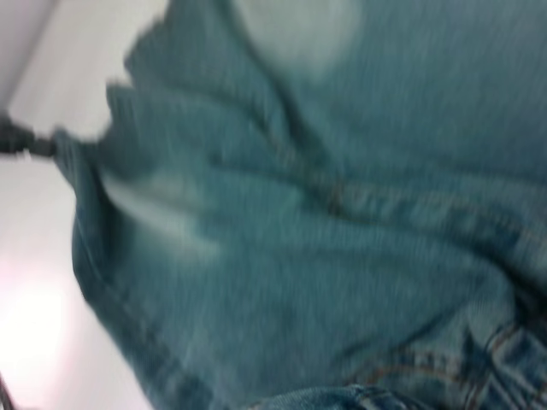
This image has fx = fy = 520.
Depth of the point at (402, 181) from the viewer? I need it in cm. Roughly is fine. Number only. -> 29
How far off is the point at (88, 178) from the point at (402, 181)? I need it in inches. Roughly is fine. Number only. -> 13
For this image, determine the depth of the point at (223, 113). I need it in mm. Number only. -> 410
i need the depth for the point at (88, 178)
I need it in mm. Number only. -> 503
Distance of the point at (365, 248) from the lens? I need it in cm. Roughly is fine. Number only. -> 29
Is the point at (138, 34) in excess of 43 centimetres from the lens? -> Yes
